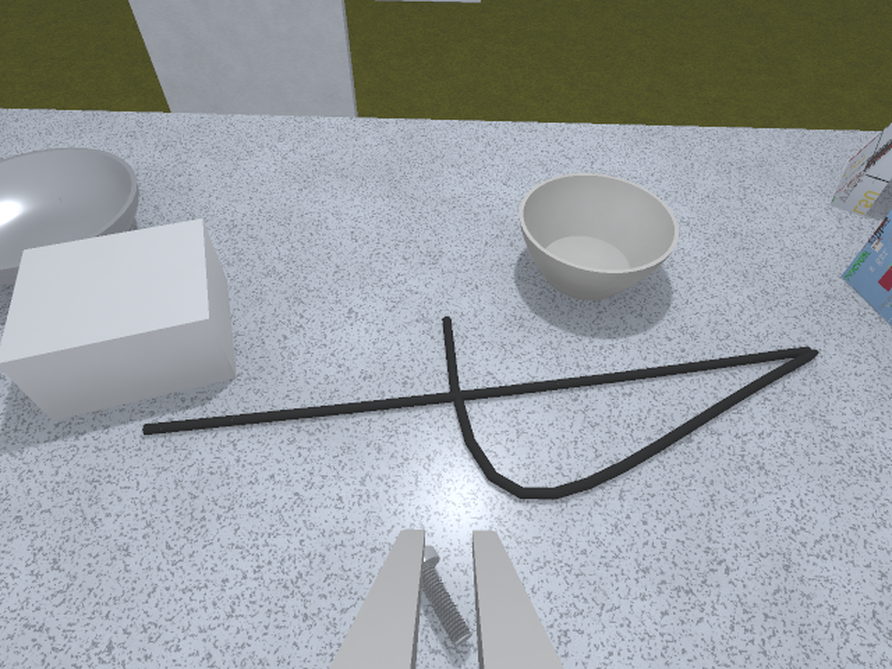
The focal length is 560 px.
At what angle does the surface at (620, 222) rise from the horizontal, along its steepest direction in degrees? 63
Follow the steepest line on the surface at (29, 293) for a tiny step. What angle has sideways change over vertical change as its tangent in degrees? 90
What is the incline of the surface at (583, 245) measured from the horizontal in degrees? 0
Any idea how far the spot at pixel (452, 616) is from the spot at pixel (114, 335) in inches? 7
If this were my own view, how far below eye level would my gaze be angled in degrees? 50
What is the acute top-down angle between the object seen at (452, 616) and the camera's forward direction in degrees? 32
